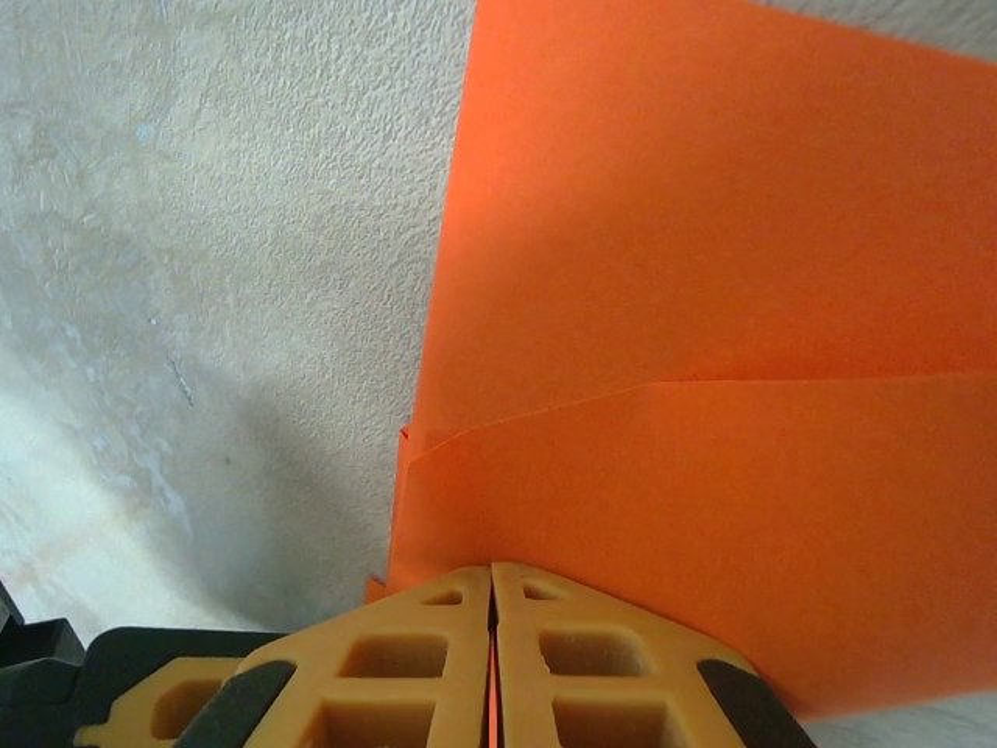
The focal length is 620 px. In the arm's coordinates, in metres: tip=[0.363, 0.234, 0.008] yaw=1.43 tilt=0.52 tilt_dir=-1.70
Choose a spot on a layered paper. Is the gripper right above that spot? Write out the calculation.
Layered paper: at (701, 312)
Spot straight below the gripper: (499, 591)
Offset right in the picture ~ 0.024 m
Offset up in the picture ~ 0.051 m
Picture right, in the arm's axes = (cos(yaw), sin(yaw)) = (cos(1.43), sin(1.43)) = (0.140, 0.990)
Picture up, in the arm's axes = (-sin(yaw), cos(yaw)) = (-0.990, 0.140)
Move = offset right * picture right + offset up * picture up = 0.024 * (0.140, 0.990) + 0.051 * (-0.990, 0.140) = (-0.047, 0.031) m
New position = tip + move = (0.363, 0.234) + (-0.047, 0.031) = (0.316, 0.265) m
Distance to move = sqrt((-0.047)**2 + 0.031**2) = 0.056 m
Lined up (within 0.02 m)? 0.056 >= 0.02, so no
